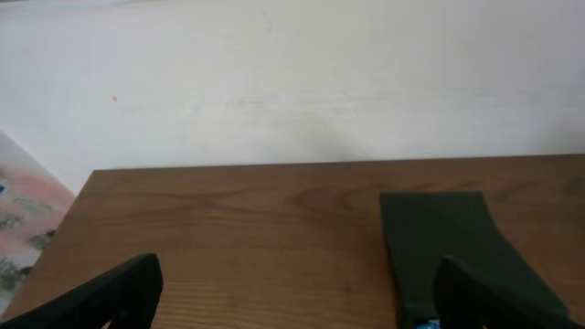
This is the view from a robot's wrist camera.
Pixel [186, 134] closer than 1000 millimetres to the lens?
yes
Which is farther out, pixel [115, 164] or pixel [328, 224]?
pixel [115, 164]
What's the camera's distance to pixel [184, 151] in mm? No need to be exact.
725 millimetres
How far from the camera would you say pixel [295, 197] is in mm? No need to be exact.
628 millimetres
